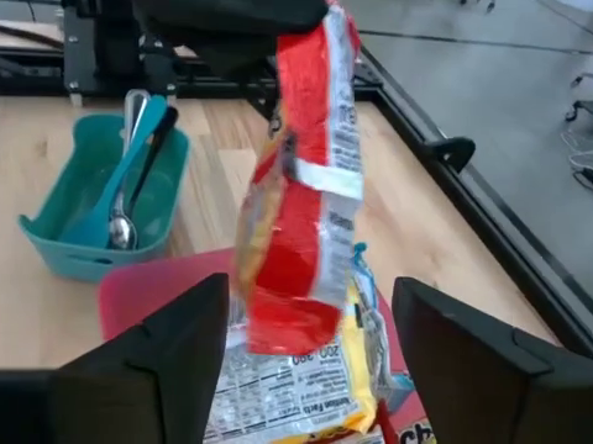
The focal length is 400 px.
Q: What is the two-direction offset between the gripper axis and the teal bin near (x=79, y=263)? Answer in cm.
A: The in-plane displacement from the gripper axis to the teal bin near (x=79, y=263) amounts to 15.2 cm left and 7.3 cm down.
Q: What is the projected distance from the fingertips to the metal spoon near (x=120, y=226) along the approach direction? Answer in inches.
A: Something like 8.5 in.
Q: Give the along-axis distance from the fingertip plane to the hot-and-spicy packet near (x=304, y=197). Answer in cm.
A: About 0.7 cm, forward only.
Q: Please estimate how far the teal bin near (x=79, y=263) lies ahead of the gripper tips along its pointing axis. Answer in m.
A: Around 0.165 m to go.
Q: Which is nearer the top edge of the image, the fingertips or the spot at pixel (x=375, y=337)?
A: The fingertips are closer to the top edge than the spot at pixel (x=375, y=337).
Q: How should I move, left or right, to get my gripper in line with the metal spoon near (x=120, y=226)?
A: Going by the photo, left.
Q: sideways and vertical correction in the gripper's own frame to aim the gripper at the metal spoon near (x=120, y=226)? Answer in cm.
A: It's 13.9 cm left and 6.3 cm down in the gripper's frame.
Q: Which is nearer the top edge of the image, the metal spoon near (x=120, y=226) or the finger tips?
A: The metal spoon near (x=120, y=226) is nearer the top of the image than the finger tips.
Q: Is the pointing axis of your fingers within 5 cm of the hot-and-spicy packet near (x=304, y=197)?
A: yep
